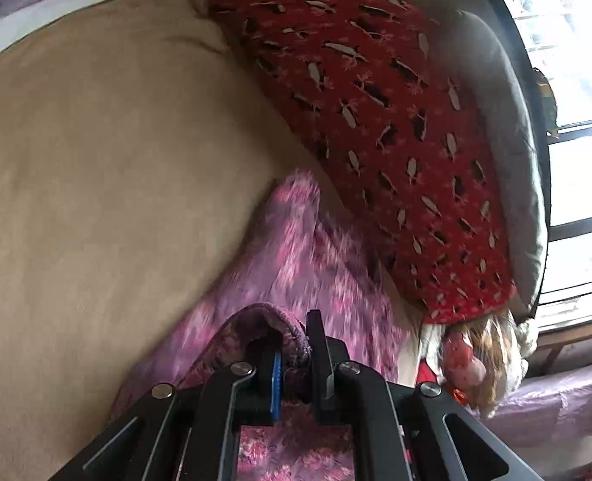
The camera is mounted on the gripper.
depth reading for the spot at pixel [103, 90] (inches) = 6.4
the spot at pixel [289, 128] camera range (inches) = 15.1
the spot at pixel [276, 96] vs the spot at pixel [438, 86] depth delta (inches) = 3.6
